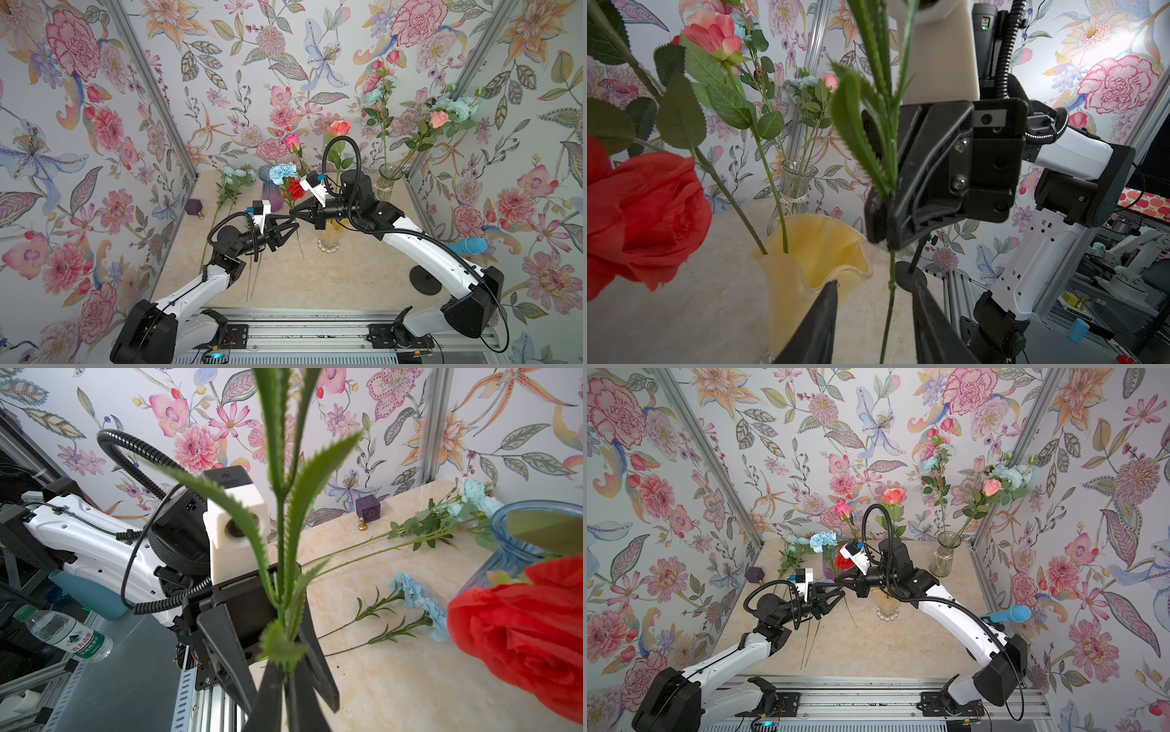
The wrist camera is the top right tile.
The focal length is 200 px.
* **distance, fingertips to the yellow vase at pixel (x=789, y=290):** 17.0 cm
